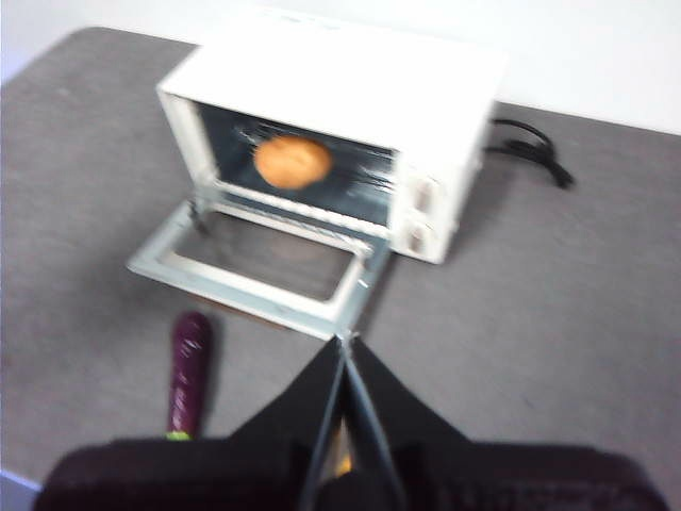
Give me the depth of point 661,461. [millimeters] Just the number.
492
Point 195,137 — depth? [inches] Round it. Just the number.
24
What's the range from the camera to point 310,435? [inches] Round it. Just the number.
3
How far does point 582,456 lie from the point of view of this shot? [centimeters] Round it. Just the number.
6
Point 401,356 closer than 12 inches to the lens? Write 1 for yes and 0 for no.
0
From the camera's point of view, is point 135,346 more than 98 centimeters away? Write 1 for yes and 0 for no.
0
